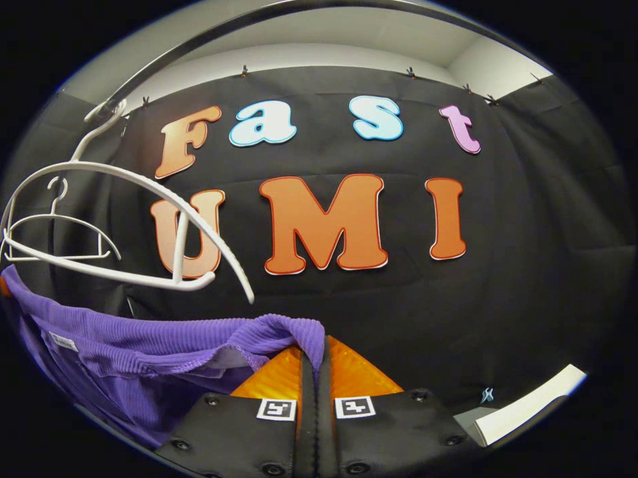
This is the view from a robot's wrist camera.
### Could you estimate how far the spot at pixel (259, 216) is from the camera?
The spot at pixel (259, 216) sits about 66.4 centimeters away.

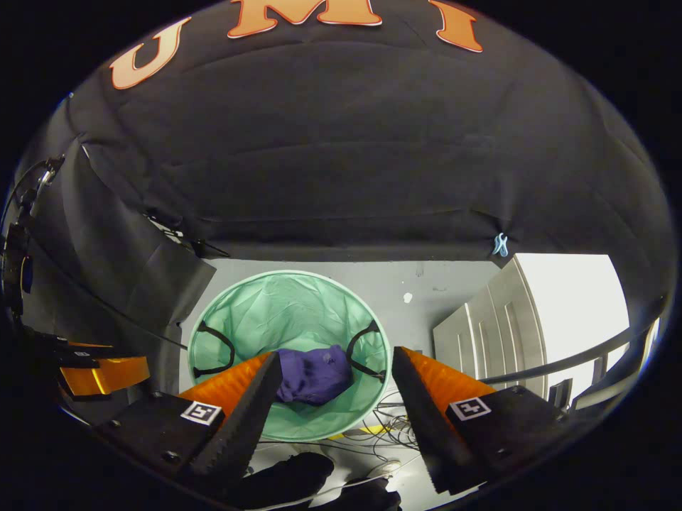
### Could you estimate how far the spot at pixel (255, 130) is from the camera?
The spot at pixel (255, 130) sits about 52.9 centimeters away.

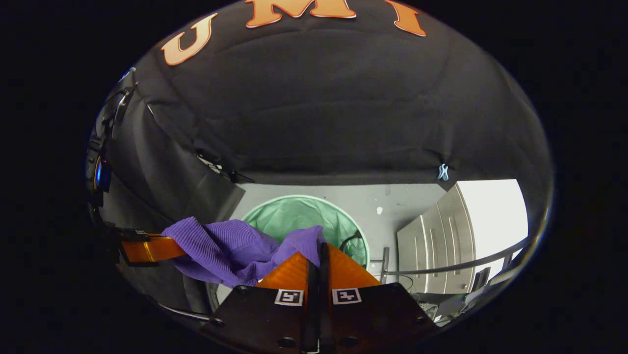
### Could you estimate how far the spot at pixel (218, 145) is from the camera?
The spot at pixel (218, 145) sits about 79.8 centimeters away.

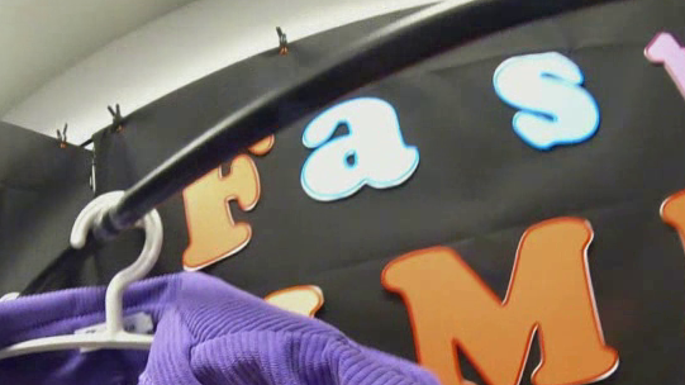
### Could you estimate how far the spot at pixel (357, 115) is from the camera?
The spot at pixel (357, 115) sits about 91.4 centimeters away.

